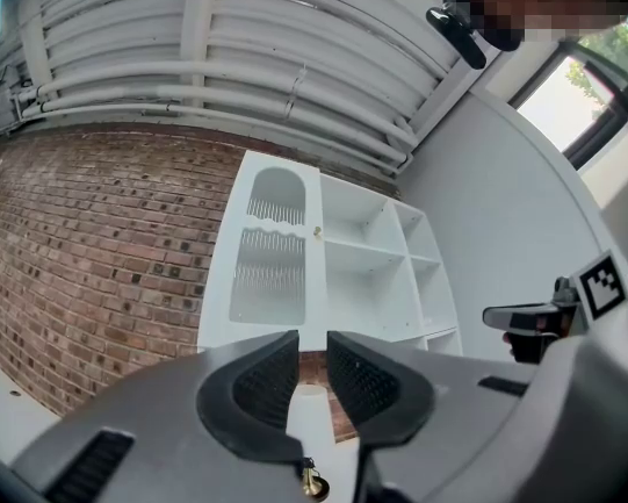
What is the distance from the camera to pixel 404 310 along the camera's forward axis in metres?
0.645

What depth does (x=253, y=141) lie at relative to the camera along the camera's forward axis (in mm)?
1099

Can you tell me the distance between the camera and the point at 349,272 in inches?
32.97

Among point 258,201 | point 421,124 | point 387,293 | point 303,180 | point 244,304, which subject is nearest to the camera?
point 244,304

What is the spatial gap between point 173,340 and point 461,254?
5.221 feet

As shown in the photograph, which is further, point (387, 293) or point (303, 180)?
point (387, 293)

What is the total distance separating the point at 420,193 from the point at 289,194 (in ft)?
4.245

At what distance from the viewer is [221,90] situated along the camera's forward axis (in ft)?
2.501

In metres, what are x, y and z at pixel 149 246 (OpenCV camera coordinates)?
(-0.708, -0.012, 0.587)

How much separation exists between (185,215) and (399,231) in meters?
1.002

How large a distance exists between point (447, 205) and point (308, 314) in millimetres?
1304

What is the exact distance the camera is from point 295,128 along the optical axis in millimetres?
1074

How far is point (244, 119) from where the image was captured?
3.090 ft

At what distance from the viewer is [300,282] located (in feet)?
1.482

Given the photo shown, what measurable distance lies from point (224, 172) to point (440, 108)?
5.605ft

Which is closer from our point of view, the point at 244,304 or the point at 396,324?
the point at 244,304

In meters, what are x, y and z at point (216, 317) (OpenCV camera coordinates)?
(-0.210, 0.145, 0.340)

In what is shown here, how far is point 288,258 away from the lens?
47.0 centimetres

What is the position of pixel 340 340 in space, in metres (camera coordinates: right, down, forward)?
(0.016, 0.052, 0.096)

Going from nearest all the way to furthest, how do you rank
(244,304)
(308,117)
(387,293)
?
1. (244,304)
2. (387,293)
3. (308,117)

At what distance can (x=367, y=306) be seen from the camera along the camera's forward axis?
79.9 cm

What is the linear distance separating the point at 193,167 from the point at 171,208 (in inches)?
11.90
